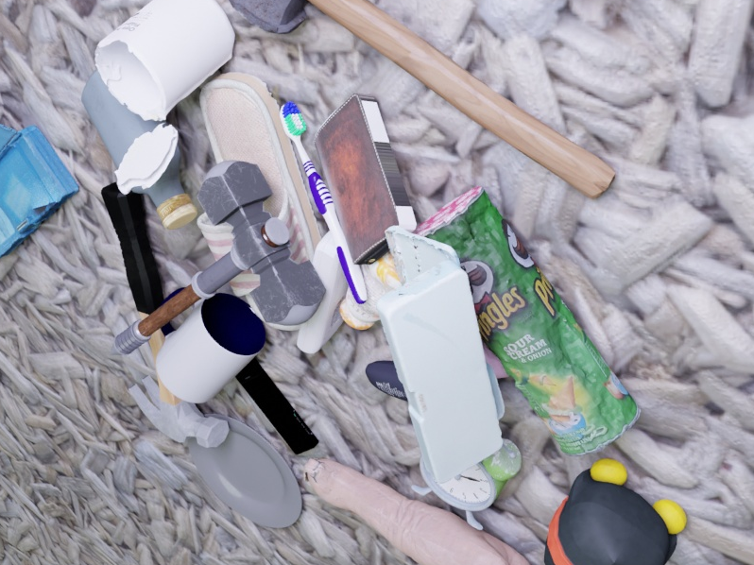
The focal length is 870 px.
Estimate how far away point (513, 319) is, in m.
0.65
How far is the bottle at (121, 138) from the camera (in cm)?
82.2
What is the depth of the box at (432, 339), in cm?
67.0
